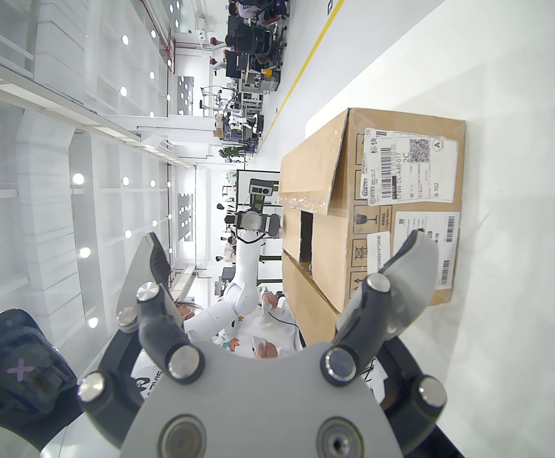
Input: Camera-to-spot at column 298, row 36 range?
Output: Around 3.06 m
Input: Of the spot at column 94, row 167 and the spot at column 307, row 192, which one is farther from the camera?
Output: The spot at column 94, row 167
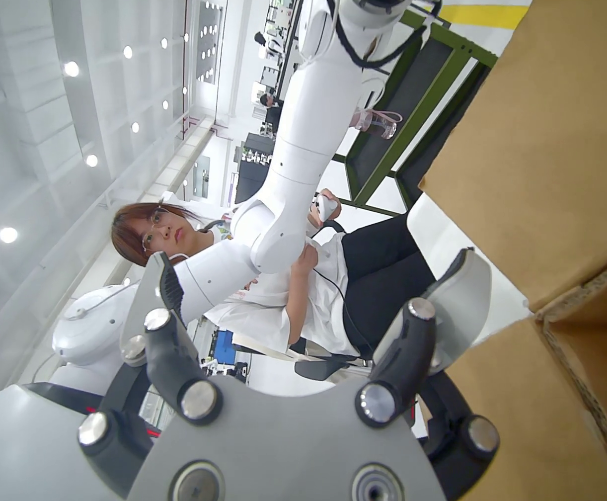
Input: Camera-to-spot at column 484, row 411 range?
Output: Around 0.14 m
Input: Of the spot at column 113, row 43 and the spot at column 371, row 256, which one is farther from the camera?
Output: The spot at column 113, row 43
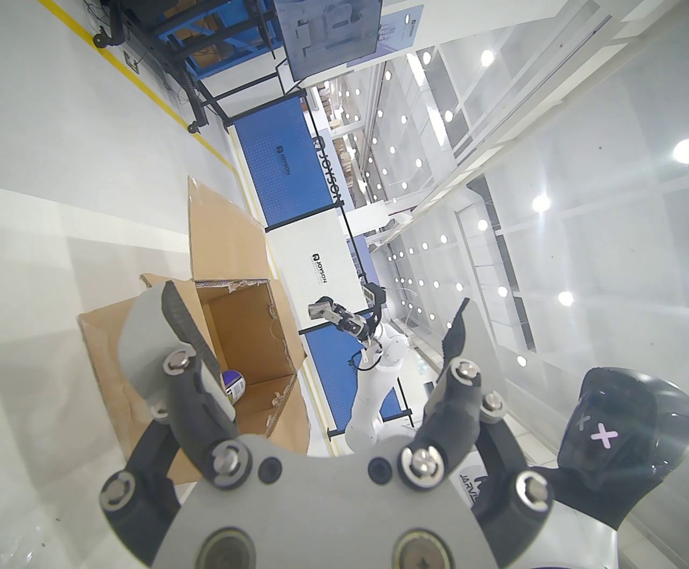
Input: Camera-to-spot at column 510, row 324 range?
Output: Around 5.19 m
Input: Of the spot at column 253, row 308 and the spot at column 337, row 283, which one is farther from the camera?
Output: The spot at column 337, row 283
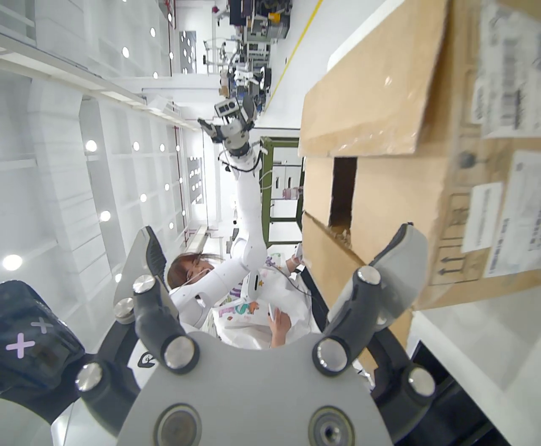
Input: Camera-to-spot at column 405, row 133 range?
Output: Around 0.14 m
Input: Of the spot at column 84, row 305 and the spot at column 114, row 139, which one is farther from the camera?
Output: The spot at column 114, row 139
